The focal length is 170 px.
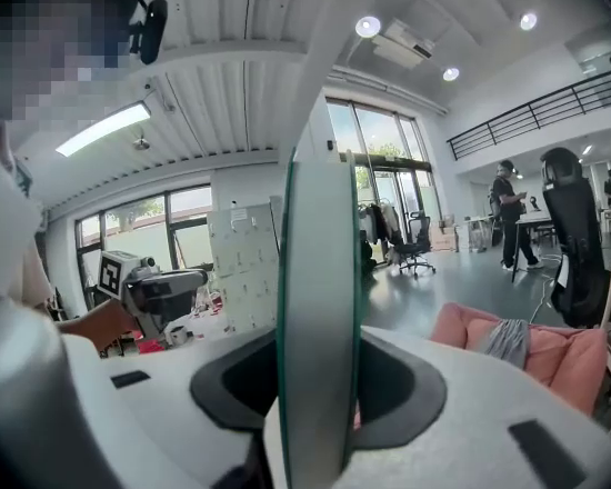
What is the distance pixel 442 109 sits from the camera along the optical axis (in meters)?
3.66

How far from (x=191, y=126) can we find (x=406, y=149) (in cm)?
523.2

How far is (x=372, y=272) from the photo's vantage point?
11.141 ft

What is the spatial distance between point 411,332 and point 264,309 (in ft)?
6.19

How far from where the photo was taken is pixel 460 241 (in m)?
3.19

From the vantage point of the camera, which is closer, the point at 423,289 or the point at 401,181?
the point at 423,289

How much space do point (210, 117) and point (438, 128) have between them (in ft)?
22.16

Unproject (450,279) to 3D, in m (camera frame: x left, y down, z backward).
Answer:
(-2.211, 0.548, -2.020)

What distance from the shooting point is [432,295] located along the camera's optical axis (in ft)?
5.82

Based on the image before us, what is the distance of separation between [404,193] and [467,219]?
6.482 feet

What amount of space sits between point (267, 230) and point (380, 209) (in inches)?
86.38

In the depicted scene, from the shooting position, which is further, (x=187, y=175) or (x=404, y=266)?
(x=404, y=266)

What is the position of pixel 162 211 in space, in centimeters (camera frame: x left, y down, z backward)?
(265.8, -59.6, -259.2)

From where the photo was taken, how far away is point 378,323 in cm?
152.3

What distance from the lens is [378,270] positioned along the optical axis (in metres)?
3.46

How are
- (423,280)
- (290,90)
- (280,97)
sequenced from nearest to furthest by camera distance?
1. (290,90)
2. (280,97)
3. (423,280)

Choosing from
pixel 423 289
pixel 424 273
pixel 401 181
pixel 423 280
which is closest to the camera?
pixel 423 289

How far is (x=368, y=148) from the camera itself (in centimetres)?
375.4

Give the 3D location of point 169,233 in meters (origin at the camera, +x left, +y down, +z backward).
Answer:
(2.461, -0.184, -2.596)

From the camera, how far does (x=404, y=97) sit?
3.46 meters

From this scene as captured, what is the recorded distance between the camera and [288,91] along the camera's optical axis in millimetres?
1398

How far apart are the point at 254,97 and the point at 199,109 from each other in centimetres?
66.3

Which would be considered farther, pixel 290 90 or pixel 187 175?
pixel 187 175
